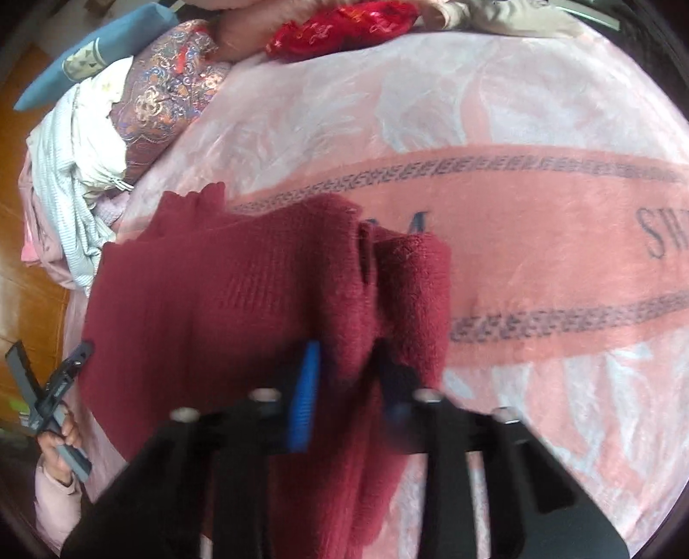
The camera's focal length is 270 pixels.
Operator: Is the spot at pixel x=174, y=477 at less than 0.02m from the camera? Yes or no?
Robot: no
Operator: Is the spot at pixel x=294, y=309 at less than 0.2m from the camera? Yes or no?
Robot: yes
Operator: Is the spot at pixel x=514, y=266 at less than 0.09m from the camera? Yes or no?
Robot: no
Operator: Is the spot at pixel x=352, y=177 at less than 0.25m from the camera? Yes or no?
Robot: yes
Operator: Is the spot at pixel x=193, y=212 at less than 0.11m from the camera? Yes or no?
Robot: no
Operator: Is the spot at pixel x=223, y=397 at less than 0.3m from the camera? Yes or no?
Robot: yes
